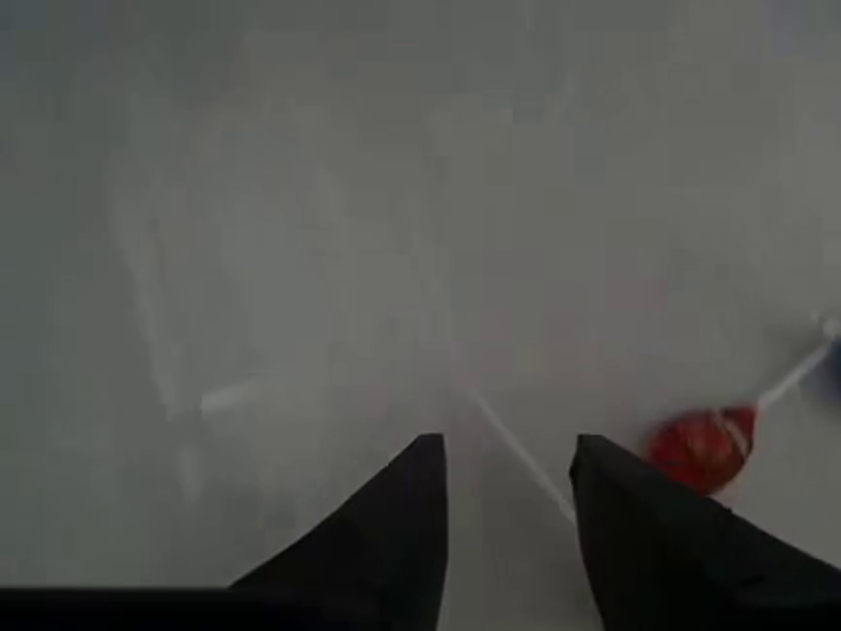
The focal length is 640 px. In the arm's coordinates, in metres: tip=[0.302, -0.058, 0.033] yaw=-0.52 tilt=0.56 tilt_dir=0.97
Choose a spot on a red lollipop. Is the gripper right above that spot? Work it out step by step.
Red lollipop: at (706, 445)
Where the gripper would land: (491, 465)
Offset right in the image ≈ 0.046 m
Offset up in the image ≈ 0.004 m
Image right, in the arm's axes = (cos(yaw), sin(yaw)) = (cos(-0.52), sin(-0.52)) = (0.868, -0.497)
Image up, in the arm's axes = (-sin(yaw), cos(yaw)) = (0.497, 0.868)
Move = offset right × image right + offset up × image up = 0.046 × (0.868, -0.497) + 0.004 × (0.497, 0.868) = (0.042, -0.019) m
Goal = tip + move = (0.302, -0.058) + (0.042, -0.019) = (0.344, -0.077) m
Length of the move = √(0.042² + (-0.019)²) = 0.046 m
Lined up (within 0.02 m)? 0.046 ≥ 0.02, so no
